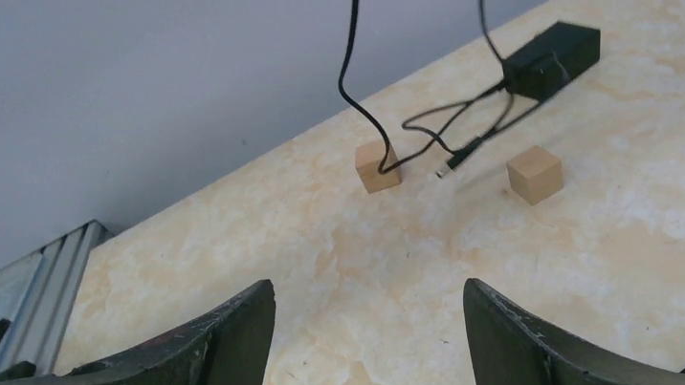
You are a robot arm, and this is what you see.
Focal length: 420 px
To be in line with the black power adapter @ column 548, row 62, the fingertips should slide 14 centimetres to the right.
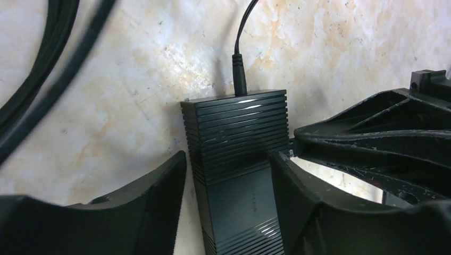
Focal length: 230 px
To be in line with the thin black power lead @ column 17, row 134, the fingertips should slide 10 centimetres to the left.
